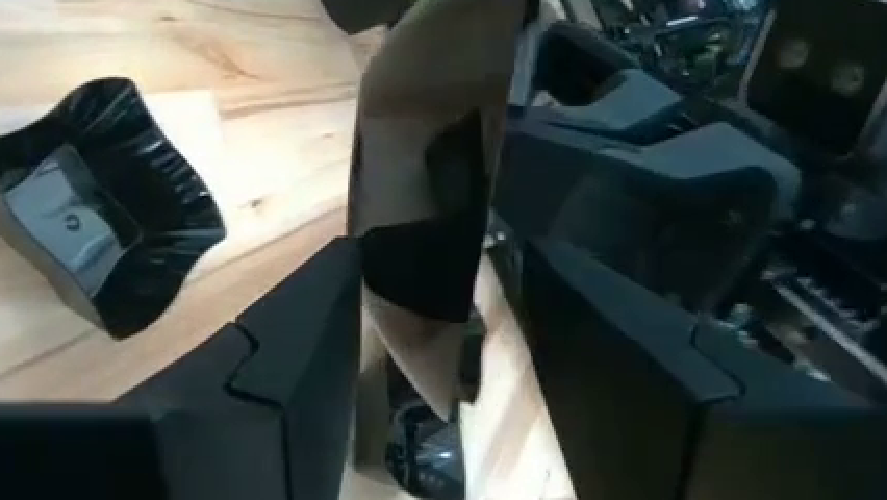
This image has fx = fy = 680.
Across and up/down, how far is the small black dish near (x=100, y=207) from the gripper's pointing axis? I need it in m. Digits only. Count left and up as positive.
(0.137, -0.068)

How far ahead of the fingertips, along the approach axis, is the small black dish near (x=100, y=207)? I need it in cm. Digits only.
17.5

